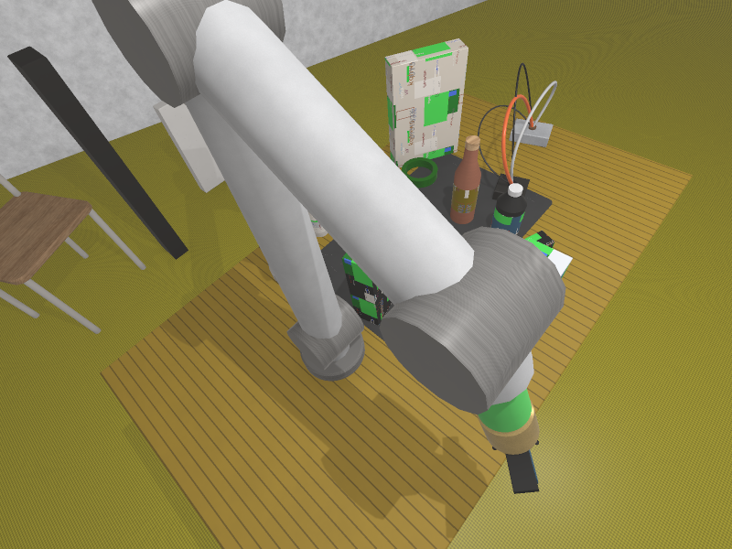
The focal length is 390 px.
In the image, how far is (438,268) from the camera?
0.924 ft

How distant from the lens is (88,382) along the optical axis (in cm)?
172.4

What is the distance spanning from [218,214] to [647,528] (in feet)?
7.582

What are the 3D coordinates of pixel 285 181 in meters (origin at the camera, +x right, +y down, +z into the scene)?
(-0.064, -0.073, 0.311)

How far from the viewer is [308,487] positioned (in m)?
0.692

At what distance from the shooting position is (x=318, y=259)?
56.6cm

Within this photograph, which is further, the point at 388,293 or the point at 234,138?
the point at 234,138

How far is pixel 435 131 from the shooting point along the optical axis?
1.088 metres

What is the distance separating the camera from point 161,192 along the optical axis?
2.417 metres

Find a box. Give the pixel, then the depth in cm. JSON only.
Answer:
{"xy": [425, 100], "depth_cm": 100.4}

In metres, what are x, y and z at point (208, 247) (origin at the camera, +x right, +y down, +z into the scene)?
(-0.848, -0.145, 2.116)

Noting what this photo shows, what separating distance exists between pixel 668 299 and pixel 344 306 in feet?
5.381

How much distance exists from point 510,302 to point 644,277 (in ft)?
6.140

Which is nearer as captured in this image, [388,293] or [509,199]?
[388,293]

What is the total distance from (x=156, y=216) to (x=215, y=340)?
4.152 ft

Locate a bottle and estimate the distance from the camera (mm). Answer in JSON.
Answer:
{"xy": [466, 183], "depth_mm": 896}

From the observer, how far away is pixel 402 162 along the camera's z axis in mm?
1140

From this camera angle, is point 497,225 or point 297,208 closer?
point 297,208

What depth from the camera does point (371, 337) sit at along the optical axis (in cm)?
84.8
